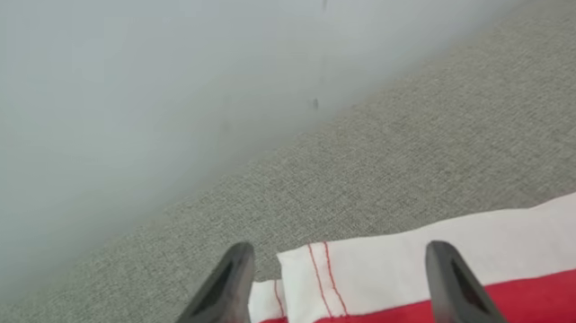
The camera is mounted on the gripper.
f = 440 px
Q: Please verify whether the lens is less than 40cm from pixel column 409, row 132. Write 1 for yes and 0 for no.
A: 1
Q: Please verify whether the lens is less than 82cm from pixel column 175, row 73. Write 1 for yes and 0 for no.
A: 1
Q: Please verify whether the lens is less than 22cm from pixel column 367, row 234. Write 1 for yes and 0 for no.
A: 1
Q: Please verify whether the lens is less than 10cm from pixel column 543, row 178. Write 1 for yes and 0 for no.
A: 0
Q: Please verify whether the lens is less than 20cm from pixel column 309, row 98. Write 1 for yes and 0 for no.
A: 0
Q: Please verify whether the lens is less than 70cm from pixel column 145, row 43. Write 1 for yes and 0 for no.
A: 1
